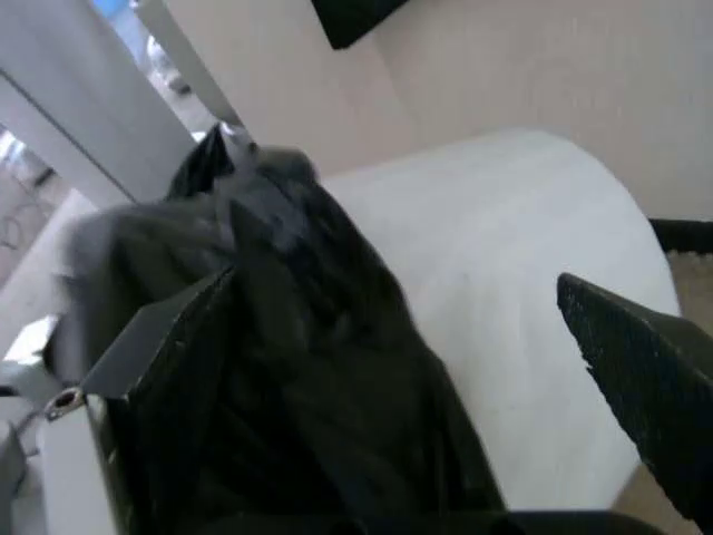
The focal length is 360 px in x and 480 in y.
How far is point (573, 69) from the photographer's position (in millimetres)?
458

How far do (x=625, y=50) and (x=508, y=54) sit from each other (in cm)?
13.0

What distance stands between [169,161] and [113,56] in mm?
294

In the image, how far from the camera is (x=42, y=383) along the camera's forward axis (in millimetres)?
239

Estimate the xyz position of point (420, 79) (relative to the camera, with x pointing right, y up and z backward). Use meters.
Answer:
(0.112, 0.226, -0.575)

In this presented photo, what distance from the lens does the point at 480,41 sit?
48.8 centimetres

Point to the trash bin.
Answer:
(323, 323)

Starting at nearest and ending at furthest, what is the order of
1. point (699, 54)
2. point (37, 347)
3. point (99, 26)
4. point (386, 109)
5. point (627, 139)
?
point (37, 347), point (699, 54), point (627, 139), point (386, 109), point (99, 26)

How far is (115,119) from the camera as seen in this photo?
1.194 metres

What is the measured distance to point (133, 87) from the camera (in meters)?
1.228

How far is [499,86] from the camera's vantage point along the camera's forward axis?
0.520 m

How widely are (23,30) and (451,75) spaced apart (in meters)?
1.203

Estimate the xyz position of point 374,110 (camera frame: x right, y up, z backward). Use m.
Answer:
(0.045, 0.217, -0.663)

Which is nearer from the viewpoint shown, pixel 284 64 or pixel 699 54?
pixel 699 54

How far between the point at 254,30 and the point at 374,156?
28.8cm

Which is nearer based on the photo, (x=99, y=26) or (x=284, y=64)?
(x=284, y=64)

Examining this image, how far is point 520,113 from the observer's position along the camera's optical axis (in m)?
0.533

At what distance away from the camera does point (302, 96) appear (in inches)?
28.54
